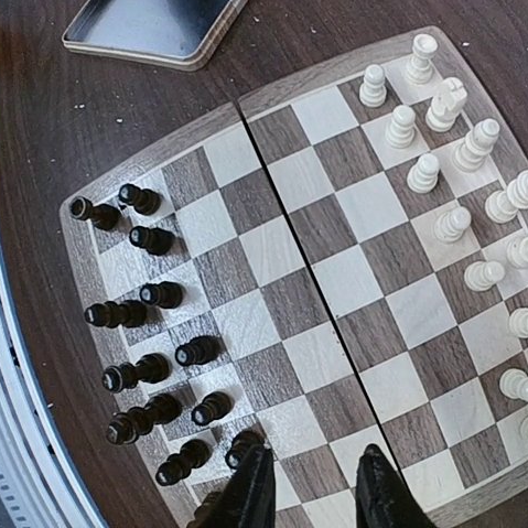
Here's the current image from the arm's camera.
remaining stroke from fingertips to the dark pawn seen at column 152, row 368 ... 8.4 centimeters
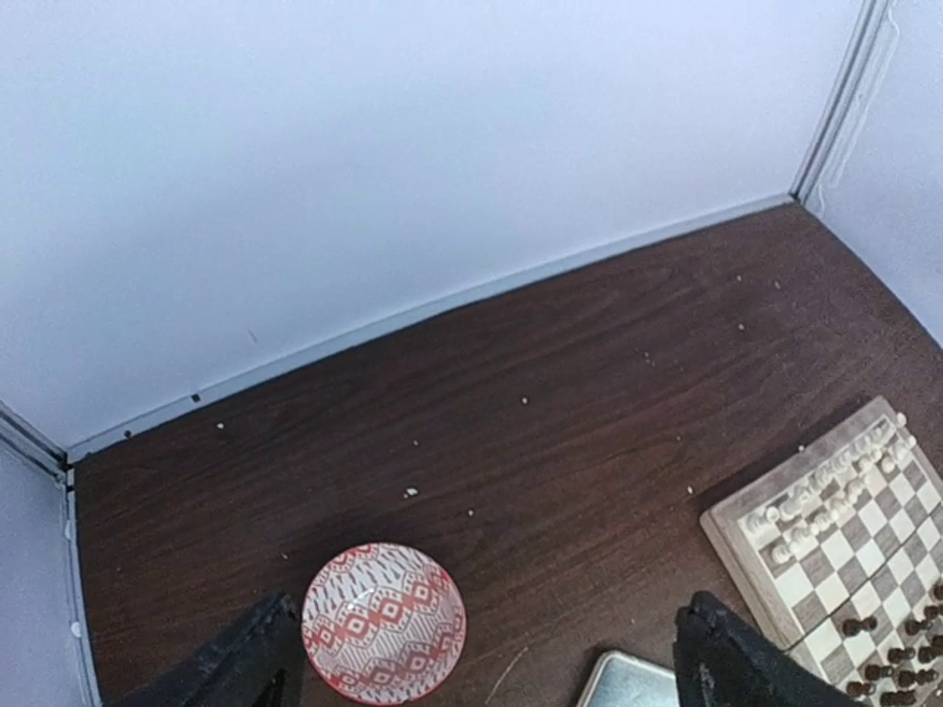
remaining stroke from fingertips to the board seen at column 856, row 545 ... 19.3 centimeters
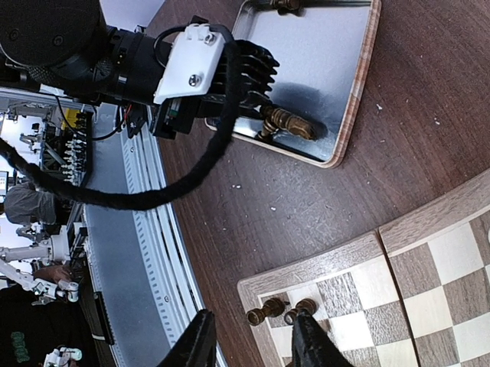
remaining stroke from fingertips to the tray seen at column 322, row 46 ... 18.2 centimeters
